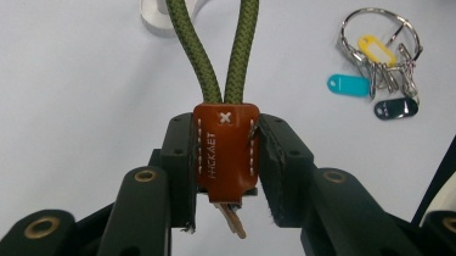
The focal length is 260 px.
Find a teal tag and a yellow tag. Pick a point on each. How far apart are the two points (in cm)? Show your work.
Teal tag: at (344, 84), depth ≈ 28.3 cm
Yellow tag: at (372, 48), depth ≈ 29.4 cm
Difference across the image ≈ 5.8 cm
Depth difference = 29.4 − 28.3 = 1.1 cm
Distance = √(difference across the image² + depth difference²) = √(5.8² + 1.1²) = 5.9 cm
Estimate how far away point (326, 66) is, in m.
0.29
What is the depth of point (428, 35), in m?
0.30
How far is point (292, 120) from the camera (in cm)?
27.6
